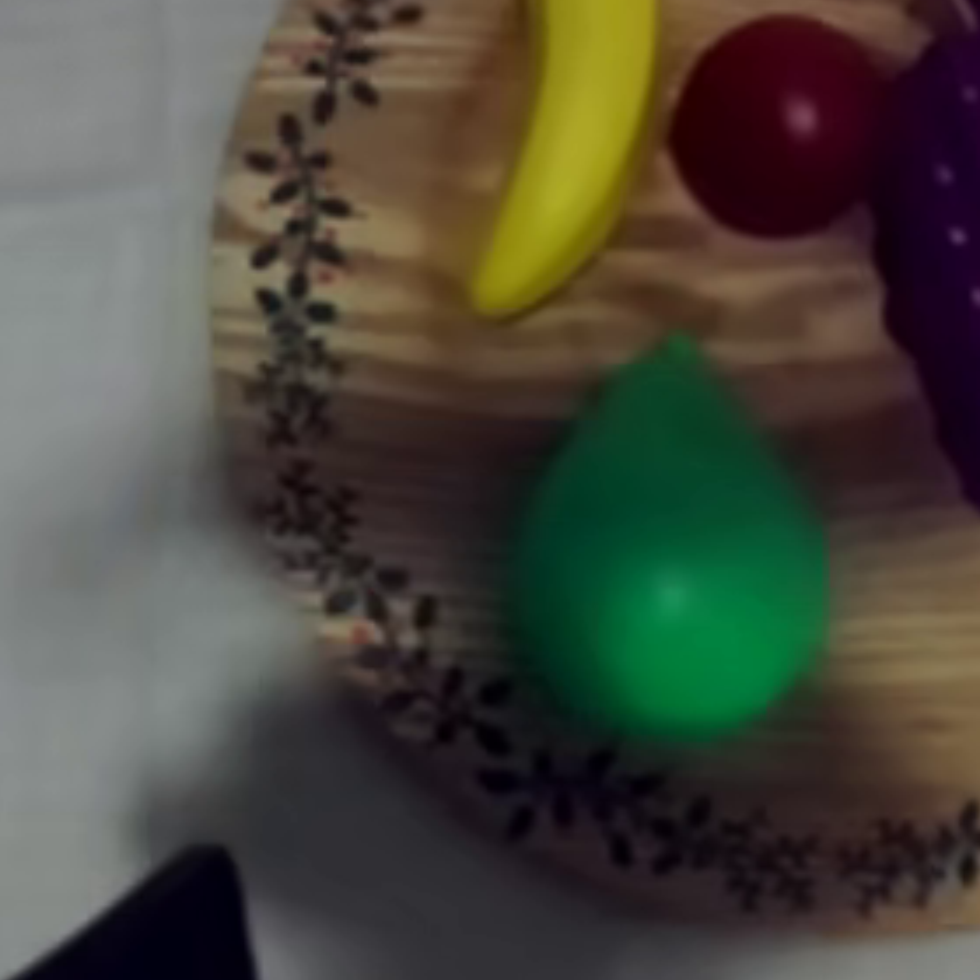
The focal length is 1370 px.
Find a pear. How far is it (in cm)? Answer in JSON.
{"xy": [666, 614], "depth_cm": 24.1}
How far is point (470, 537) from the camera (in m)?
0.286
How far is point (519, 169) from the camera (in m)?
0.272
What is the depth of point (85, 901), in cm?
27.3
